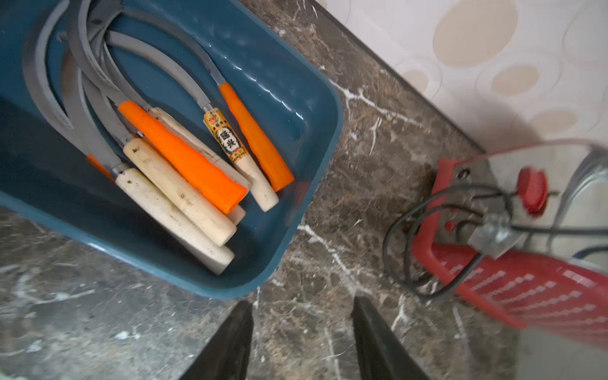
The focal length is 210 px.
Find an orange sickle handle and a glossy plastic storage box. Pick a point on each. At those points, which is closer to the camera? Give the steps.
Orange sickle handle: at (273, 165), depth ≈ 26.2 cm
Glossy plastic storage box: at (53, 187), depth ≈ 18.7 cm
Comparison: 18.7 < 26.2
Answer: glossy plastic storage box
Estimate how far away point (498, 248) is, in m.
0.212
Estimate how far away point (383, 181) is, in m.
0.348
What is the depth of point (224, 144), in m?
0.245
